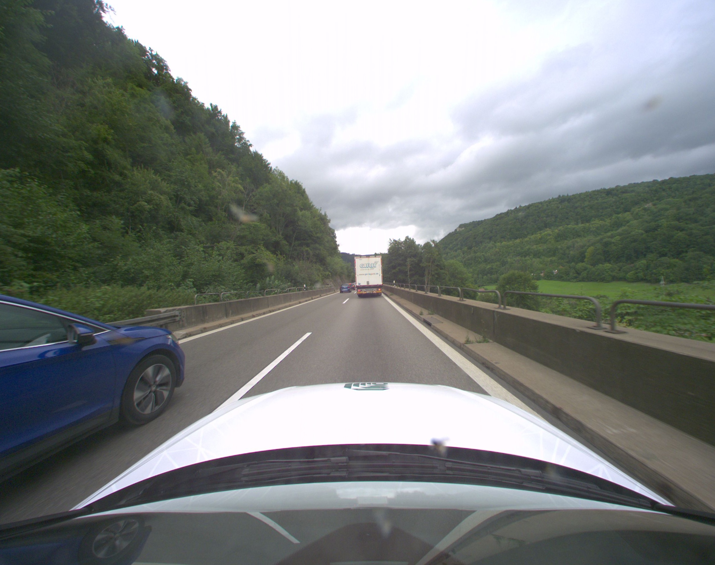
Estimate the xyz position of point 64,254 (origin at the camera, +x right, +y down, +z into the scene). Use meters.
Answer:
(-9.59, -0.84, 8.60)

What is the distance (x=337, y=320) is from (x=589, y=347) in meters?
8.46

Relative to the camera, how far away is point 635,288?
35.8ft

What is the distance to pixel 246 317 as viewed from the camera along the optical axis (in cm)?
1204

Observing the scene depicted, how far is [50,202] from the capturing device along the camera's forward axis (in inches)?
385

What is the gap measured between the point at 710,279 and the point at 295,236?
171 feet

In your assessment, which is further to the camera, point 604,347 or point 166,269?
point 166,269

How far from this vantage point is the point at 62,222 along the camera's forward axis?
8875 mm

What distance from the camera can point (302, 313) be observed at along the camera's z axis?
1377 centimetres

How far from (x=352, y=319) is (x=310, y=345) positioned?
4.76 metres

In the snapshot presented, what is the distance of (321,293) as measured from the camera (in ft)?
118

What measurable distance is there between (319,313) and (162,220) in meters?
16.2

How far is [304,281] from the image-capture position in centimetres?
4076

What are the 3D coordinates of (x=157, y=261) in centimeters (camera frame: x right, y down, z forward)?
(-987, -94, 1285)

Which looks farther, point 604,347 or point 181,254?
point 181,254

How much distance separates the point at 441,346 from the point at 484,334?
105 cm

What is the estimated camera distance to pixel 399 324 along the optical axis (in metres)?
9.52

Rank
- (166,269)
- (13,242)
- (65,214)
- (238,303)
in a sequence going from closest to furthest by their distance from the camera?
(13,242) < (65,214) < (238,303) < (166,269)

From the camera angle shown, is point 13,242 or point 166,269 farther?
point 166,269

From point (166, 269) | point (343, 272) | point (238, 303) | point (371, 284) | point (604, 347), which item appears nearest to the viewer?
point (604, 347)

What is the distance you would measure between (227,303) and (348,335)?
6.93 m

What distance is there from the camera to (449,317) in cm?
896

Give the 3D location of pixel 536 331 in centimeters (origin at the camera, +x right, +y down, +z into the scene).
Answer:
(281, 80, 433)
